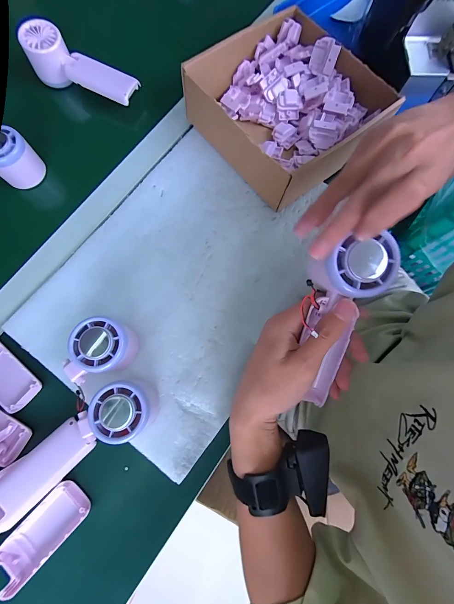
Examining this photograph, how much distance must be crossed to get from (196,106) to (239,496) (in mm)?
449

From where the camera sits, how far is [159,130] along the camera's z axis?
15.91 inches

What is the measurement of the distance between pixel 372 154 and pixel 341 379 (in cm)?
18.4

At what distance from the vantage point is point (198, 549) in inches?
27.81

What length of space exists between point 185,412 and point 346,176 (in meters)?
0.278

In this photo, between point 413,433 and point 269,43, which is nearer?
point 413,433

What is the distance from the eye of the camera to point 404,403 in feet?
0.803

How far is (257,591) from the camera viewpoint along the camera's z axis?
0.232 metres

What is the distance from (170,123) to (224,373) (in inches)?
14.48

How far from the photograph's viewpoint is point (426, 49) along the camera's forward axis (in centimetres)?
33.5

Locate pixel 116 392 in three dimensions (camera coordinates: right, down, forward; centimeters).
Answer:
(-10.5, 8.6, 25.9)

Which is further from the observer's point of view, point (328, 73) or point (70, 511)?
point (328, 73)

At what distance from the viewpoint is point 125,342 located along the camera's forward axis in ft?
0.918

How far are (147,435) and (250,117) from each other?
1.443 feet

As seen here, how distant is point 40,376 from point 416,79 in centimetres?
56.9

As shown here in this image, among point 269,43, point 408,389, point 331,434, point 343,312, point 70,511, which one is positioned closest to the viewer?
point 343,312

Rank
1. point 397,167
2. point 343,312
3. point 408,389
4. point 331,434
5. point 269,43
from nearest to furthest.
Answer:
point 397,167 < point 343,312 < point 408,389 < point 331,434 < point 269,43

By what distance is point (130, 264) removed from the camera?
343 millimetres

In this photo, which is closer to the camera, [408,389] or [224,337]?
[408,389]

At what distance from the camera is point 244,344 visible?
32.3 centimetres

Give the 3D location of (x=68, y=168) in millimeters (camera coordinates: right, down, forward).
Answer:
(-325, -276, 562)

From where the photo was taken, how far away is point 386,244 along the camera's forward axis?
207 millimetres

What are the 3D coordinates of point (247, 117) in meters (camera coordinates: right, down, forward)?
(0.030, -0.265, 0.393)
